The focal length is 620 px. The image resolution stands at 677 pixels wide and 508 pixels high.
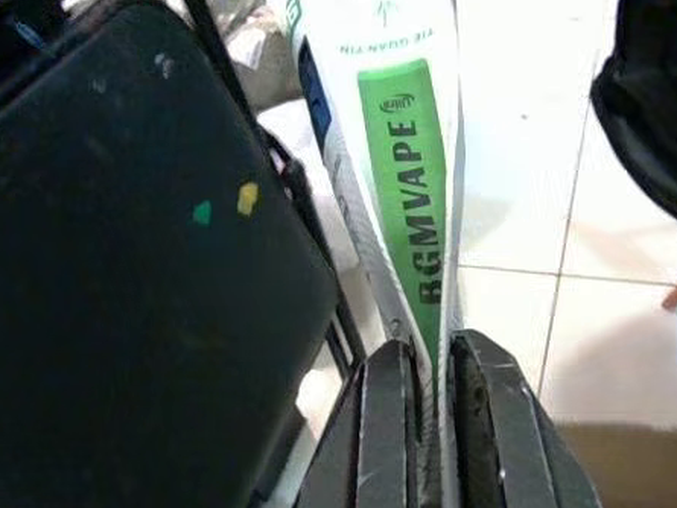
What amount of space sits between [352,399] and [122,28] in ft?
1.350

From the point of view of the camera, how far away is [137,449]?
435 millimetres

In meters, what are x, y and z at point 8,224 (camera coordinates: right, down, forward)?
(-0.183, -0.016, 0.363)

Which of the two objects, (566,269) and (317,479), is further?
(566,269)

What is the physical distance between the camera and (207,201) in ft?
1.618

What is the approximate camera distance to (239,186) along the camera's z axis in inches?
20.61

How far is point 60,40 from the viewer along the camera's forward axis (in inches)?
16.12

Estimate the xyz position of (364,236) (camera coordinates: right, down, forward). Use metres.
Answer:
(0.005, -0.003, 0.122)

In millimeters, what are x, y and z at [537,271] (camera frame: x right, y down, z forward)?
(356, 31, 1086)

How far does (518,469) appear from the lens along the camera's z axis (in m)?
0.070

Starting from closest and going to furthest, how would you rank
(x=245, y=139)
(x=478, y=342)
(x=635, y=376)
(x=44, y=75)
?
(x=478, y=342) → (x=44, y=75) → (x=245, y=139) → (x=635, y=376)

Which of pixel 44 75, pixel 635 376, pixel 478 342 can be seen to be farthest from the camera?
pixel 635 376

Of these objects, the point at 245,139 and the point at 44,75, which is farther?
the point at 245,139

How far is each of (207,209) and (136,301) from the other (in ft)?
0.313

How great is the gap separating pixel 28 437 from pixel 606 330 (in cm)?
85.4

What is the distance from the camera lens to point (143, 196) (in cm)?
44.2

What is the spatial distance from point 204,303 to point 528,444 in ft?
1.434

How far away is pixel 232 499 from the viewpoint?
20.28 inches

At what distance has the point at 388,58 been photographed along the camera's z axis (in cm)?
12.8

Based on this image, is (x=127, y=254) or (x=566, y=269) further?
(x=566, y=269)

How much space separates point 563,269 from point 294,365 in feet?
2.154

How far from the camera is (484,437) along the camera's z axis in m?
0.077

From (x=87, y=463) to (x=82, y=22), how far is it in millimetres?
285
